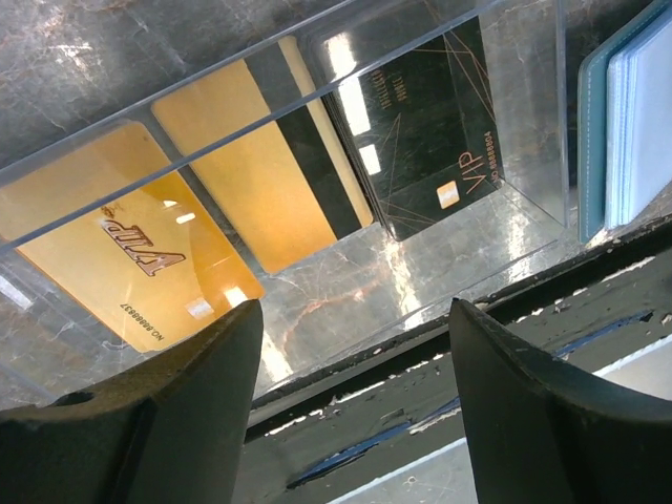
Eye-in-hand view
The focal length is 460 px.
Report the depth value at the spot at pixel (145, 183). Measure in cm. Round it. From the lens, the spot at pixel (145, 183) is about 16 cm away.
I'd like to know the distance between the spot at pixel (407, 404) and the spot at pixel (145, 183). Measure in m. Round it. The distance of the spot at pixel (407, 404) from the spot at pixel (145, 183) is about 0.23 m.
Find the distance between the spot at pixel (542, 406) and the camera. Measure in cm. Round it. The spot at pixel (542, 406) is at a depth of 7 cm.
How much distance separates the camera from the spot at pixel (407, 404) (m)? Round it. Looking through the camera, the spot at pixel (407, 404) is about 0.32 m away.
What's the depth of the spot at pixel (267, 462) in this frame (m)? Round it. From the lens, the spot at pixel (267, 462) is about 0.30 m away.
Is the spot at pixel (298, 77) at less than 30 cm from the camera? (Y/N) Y
